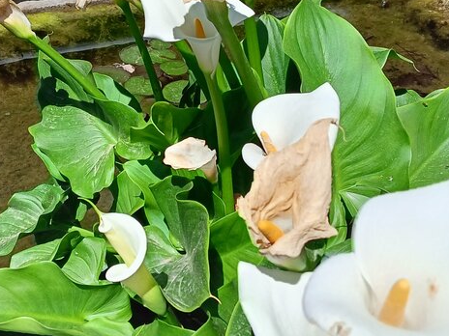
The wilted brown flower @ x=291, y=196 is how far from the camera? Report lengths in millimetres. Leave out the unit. 737
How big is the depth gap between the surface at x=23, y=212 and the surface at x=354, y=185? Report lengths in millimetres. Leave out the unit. 184
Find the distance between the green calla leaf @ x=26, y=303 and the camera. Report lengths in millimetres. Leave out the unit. 946
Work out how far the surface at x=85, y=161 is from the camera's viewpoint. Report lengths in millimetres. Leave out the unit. 1120
